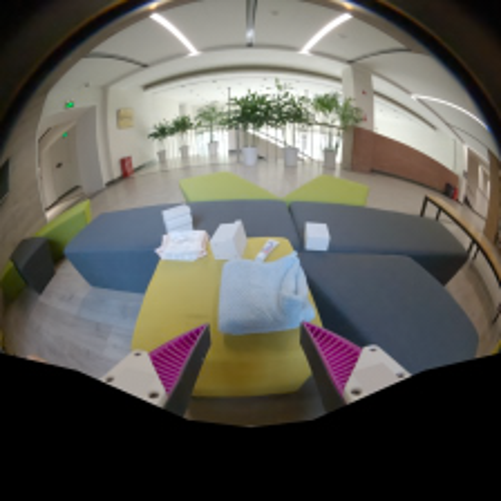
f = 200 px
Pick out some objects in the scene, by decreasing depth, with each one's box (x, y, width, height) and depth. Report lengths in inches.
potted plant: [172, 114, 23, 45], 201.5 in
potted plant: [148, 119, 24, 44], 199.5 in
potted plant: [195, 103, 29, 51], 197.0 in
red fire extinguisher box: [121, 157, 13, 20], 164.3 in
potted plant: [226, 92, 45, 74], 128.8 in
potted plant: [268, 81, 43, 85], 125.9 in
potted plant: [313, 92, 49, 76], 123.0 in
green ottoman: [179, 172, 101, 29], 52.1 in
green ottoman: [284, 174, 85, 32], 51.4 in
dark gray ottoman: [65, 201, 235, 92], 28.6 in
white box: [304, 221, 27, 29], 25.4 in
white box: [210, 221, 36, 38], 20.4 in
yellow ottoman: [132, 237, 179, 159], 17.7 in
light blue towel: [219, 253, 96, 82], 14.7 in

